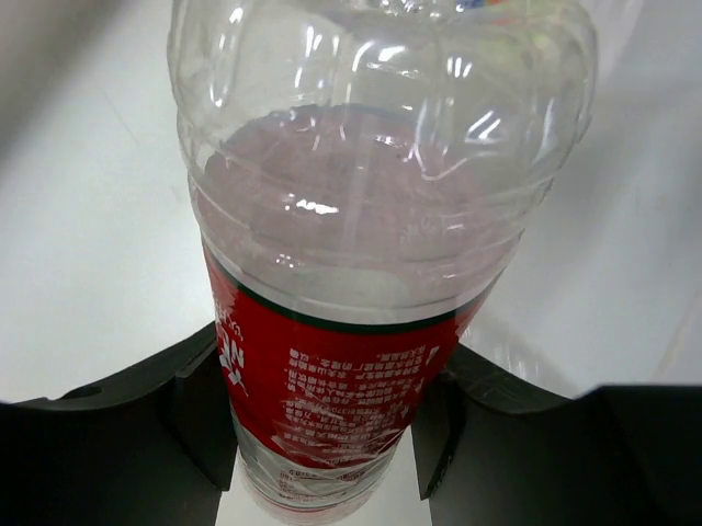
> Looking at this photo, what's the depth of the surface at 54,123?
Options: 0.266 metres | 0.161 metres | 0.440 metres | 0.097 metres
0.440 metres
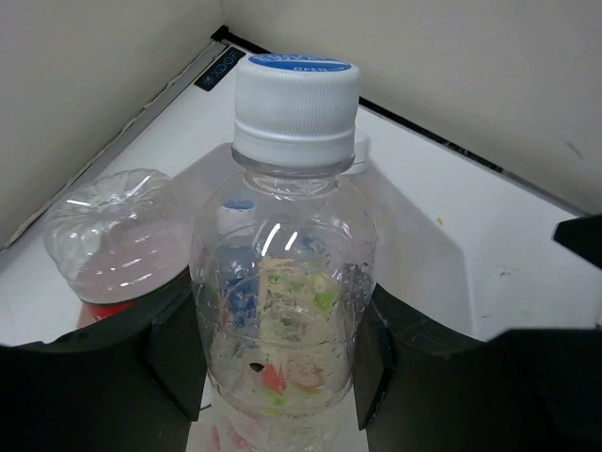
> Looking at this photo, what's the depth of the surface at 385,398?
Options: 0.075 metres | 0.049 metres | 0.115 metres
0.075 metres
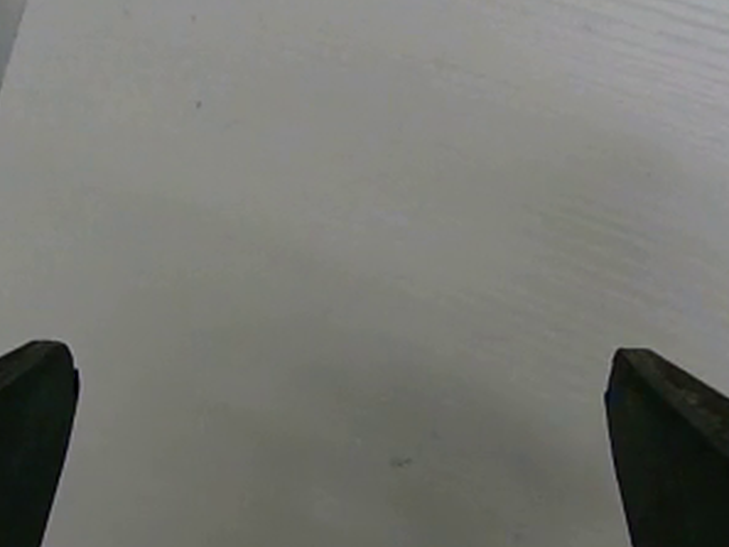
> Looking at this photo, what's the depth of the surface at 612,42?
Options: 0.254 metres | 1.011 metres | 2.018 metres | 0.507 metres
0.254 metres
